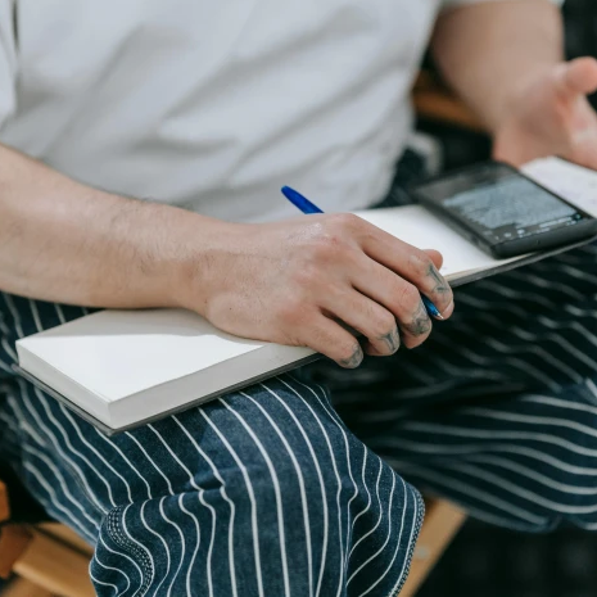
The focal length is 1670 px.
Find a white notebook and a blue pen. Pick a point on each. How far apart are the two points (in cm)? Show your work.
White notebook: at (222, 363), depth: about 91.1 cm
Blue pen: at (316, 209), depth: about 99.8 cm
Difference across the image: about 10.2 cm
Depth difference = 99.8 - 91.1 = 8.7 cm
Distance = sqrt(difference across the image^2 + depth difference^2) = sqrt(10.2^2 + 8.7^2) = 13.4 cm
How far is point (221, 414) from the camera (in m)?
0.919
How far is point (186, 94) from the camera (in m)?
1.086
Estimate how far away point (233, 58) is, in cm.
109.5
